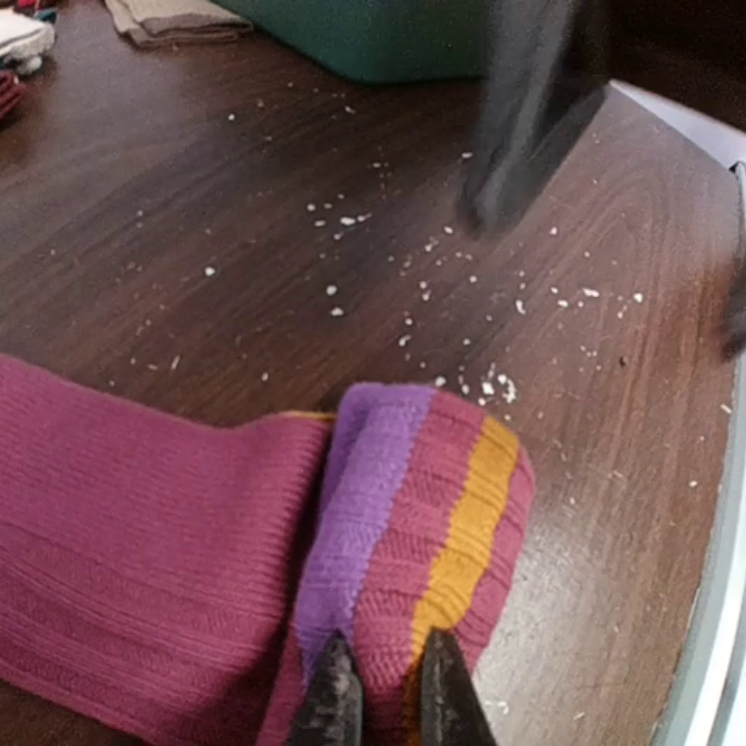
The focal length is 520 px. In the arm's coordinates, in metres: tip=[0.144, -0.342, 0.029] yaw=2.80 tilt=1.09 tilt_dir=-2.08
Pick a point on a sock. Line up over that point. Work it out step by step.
Sock: at (428, 485)
Spot straight below the gripper: (390, 654)
Error right in the picture ≈ 0.001 m
Error up in the picture ≈ 0.029 m
Picture right, in the arm's axes = (cos(yaw), sin(yaw)) = (cos(2.80), sin(2.80)) = (-0.942, 0.335)
Picture up, in the arm's axes = (-sin(yaw), cos(yaw)) = (-0.335, -0.942)
Move = error right × picture right + error up × picture up = 0.001 × (-0.942, 0.335) + 0.029 × (-0.335, -0.942) = (-0.011, -0.027) m
Target = tip + move = (0.144, -0.342) + (-0.011, -0.027) = (0.133, -0.369) m
Length of the move = √((-0.011)² + (-0.027)²) = 0.029 m
Lined up before moving (within 0.02 m)? 0.029 ≥ 0.02, so no
